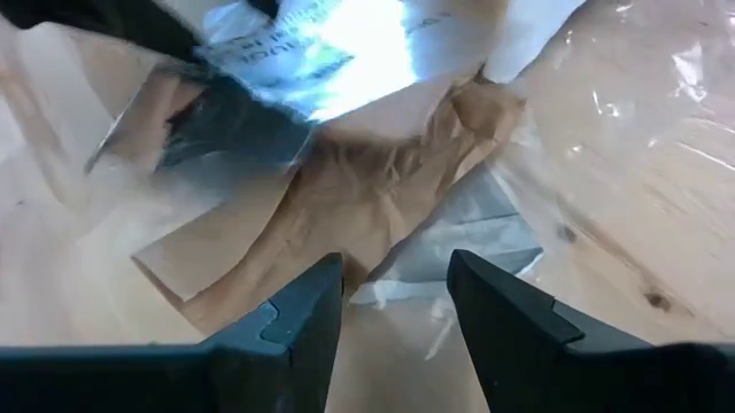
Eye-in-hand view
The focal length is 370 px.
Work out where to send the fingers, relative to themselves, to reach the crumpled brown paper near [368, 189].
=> 0.4 inches left, 0.7 inches up, 0.9 inches forward
